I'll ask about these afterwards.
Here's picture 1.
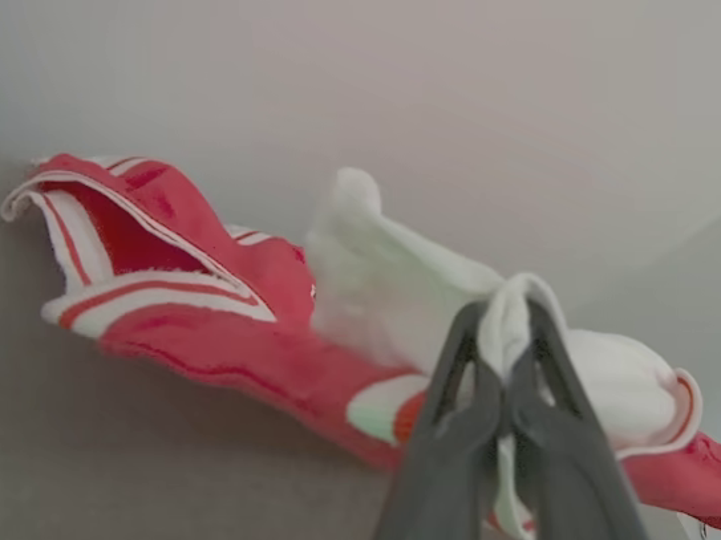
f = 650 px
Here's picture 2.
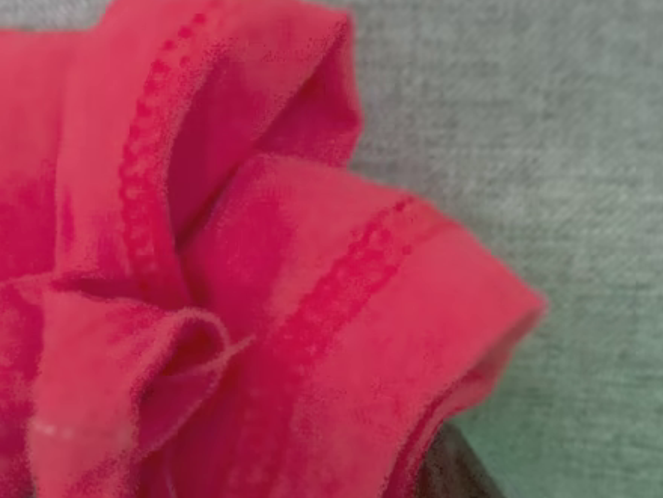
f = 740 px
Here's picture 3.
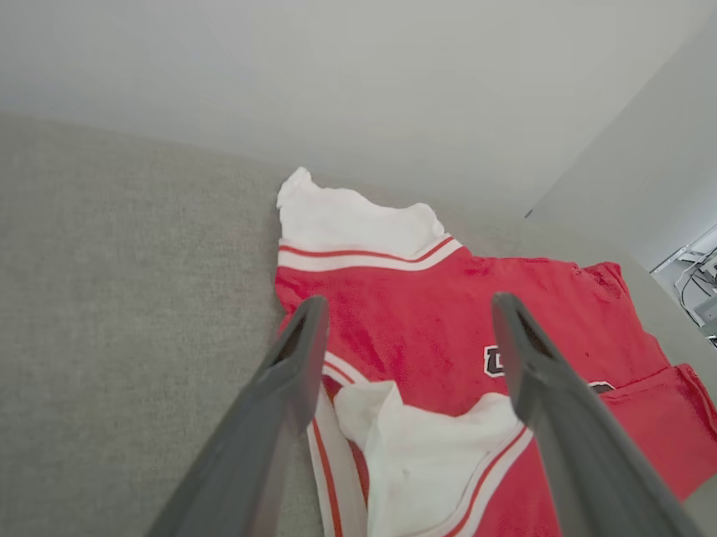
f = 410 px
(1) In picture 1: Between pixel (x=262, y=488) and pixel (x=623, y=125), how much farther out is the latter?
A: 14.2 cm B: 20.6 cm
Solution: B
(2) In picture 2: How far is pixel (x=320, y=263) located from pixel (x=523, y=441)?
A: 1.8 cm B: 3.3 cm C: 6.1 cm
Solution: B
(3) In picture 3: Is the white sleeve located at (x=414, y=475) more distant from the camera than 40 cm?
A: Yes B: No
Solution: B
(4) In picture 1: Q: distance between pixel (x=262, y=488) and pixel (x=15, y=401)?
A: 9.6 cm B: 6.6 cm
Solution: A
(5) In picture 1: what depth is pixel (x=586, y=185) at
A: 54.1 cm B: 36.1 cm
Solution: A
